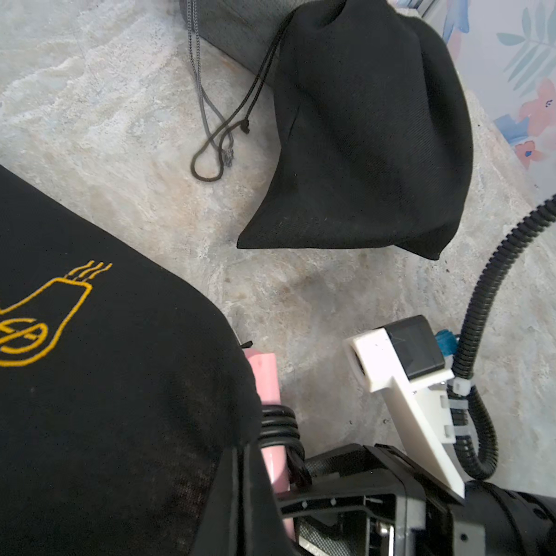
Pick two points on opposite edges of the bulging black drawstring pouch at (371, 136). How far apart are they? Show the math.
True size ≈ 15.0 cm
Edge pixels: (275, 116), (472, 158)
Apparent size = √((472 − 275)² + (158 − 116)²) = 201 px
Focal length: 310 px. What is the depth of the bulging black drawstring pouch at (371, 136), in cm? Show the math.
Distance = focal length × true size / apparent size = 310 × 15.0 / 201 = 23.1 cm
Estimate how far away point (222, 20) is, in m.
0.303
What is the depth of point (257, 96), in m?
0.308
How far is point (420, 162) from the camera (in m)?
0.214
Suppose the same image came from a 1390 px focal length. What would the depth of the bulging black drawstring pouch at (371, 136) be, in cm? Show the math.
Distance = focal length × true size / apparent size = 1390 × 15.0 / 201 = 103.7 cm
